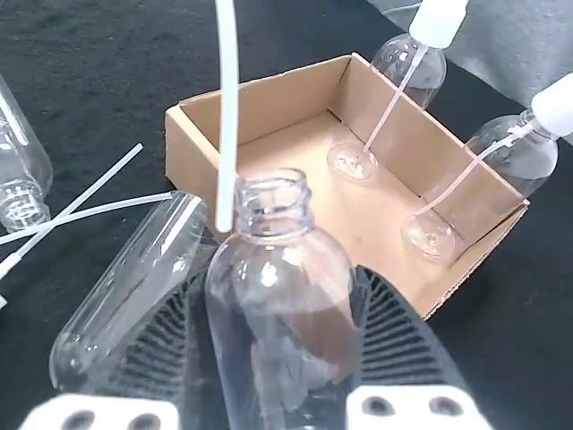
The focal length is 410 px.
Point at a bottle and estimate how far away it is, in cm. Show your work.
Location: (279, 287)
Edges: (206, 299), (350, 299)
Size in pixels = 350 - 206 = 144 px
Actual size: about 3.8 cm
Depth = focal length * actual size / size in pixels = 410 * 3.8 / 144 = 10.8 cm
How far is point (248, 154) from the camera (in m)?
0.268
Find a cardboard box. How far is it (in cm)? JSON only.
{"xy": [295, 111], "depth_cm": 28.7}
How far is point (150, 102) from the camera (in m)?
0.263
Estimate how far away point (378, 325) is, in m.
0.097
